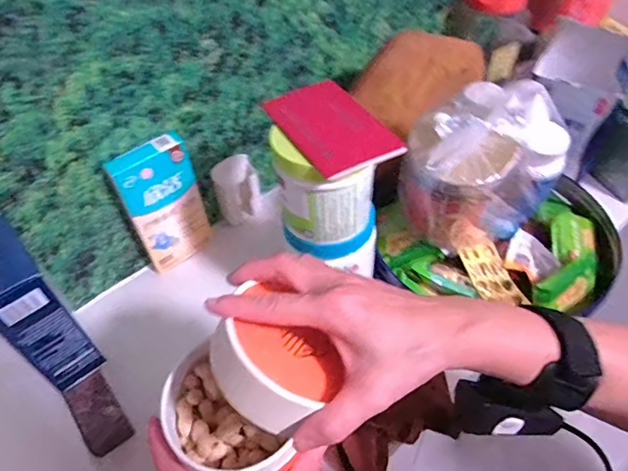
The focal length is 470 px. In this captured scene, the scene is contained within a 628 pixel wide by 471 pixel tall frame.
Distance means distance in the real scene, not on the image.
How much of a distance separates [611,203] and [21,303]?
2.543ft

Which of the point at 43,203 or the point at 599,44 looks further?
the point at 599,44

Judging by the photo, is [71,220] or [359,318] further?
[71,220]

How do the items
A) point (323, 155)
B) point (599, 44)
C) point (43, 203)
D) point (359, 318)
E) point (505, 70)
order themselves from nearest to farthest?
point (359, 318) < point (323, 155) < point (43, 203) < point (599, 44) < point (505, 70)

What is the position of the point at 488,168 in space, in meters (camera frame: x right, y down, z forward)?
(0.162, -0.063, 0.449)

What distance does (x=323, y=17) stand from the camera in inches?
25.17

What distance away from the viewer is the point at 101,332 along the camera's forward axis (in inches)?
22.66

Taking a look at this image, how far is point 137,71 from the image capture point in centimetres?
50.2

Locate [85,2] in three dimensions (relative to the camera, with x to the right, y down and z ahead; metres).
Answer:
(-0.213, -0.216, 0.432)

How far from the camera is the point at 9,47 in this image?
408 millimetres

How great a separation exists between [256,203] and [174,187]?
150mm

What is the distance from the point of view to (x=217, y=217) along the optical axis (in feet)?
2.25

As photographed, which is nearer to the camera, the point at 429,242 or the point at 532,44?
the point at 429,242

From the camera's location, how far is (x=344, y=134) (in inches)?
16.69

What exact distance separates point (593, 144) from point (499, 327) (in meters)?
0.53

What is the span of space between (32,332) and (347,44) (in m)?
0.55

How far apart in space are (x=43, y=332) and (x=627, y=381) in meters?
0.47

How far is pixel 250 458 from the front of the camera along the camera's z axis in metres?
0.35

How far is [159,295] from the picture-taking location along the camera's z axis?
63.4cm

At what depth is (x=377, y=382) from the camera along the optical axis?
267 millimetres

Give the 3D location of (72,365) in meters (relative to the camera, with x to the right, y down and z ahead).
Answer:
(-0.254, 0.137, 0.484)

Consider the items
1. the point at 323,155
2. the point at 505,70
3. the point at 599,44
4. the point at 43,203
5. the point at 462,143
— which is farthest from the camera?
the point at 505,70

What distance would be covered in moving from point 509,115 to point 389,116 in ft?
0.60
